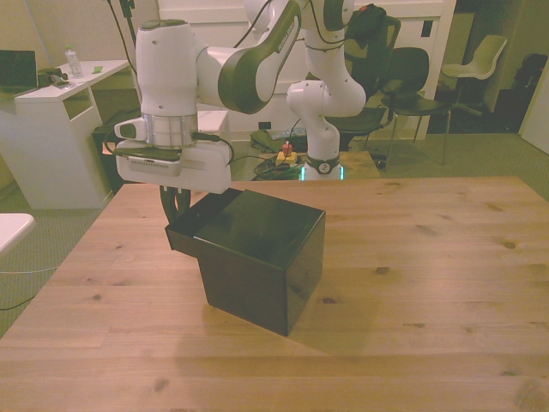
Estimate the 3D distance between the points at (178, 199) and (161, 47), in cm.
24.2
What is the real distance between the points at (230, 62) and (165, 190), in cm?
24.2
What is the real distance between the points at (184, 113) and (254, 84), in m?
0.12
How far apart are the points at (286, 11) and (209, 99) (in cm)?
20.6
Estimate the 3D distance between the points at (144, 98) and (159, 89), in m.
0.03
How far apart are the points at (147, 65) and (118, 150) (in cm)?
16.1
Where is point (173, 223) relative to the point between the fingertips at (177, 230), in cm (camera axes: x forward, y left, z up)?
-1.5, 0.2, 1.4
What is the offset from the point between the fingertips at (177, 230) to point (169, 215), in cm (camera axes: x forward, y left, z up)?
-2.4, 0.7, 3.0
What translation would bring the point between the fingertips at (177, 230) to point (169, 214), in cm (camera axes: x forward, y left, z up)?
-2.5, 0.7, 3.1
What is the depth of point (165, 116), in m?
0.50
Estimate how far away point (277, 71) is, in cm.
55.6
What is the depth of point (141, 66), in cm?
47.7
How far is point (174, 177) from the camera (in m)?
0.56
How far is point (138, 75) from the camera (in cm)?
48.9
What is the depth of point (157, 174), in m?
0.57
